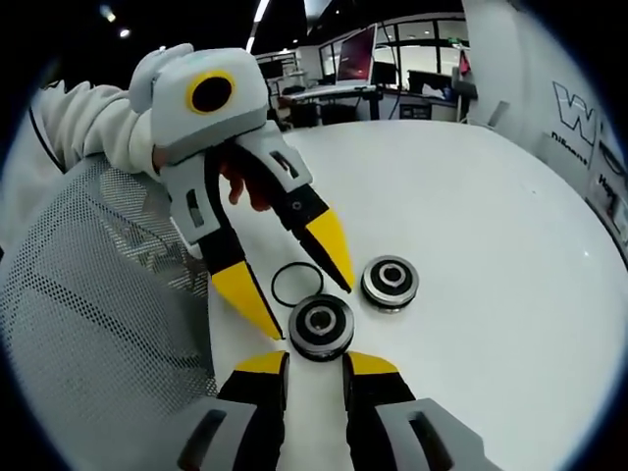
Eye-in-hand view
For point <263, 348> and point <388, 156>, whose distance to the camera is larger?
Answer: Point <388, 156>.
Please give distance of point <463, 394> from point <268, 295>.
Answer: 16.9 cm.
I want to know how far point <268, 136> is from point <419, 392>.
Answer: 19.7 cm.
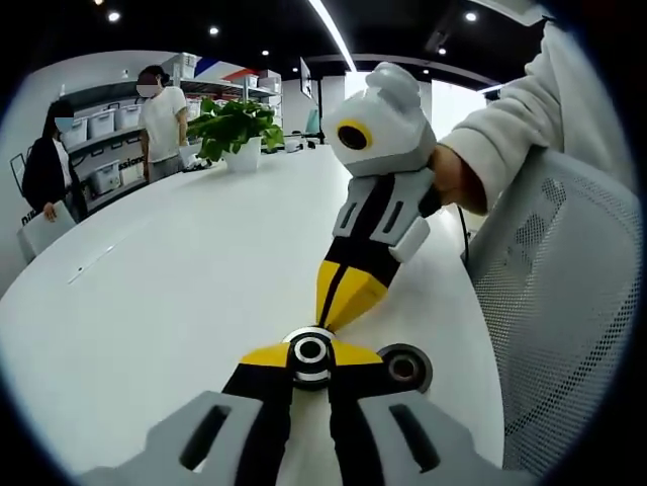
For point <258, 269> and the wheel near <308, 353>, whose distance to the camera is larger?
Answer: Point <258, 269>.
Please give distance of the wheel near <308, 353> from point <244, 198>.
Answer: 39.0 cm.
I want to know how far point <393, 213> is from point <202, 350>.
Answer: 17.6 cm.
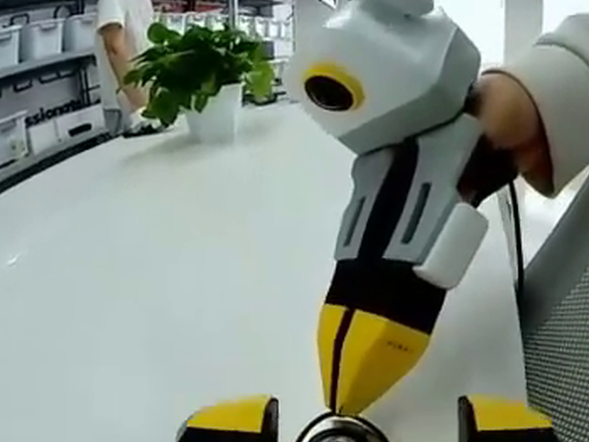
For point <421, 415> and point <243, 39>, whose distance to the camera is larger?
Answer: Point <243, 39>.
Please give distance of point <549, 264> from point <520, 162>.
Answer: 11.0 cm.
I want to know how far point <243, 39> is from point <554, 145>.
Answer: 75.7 cm.
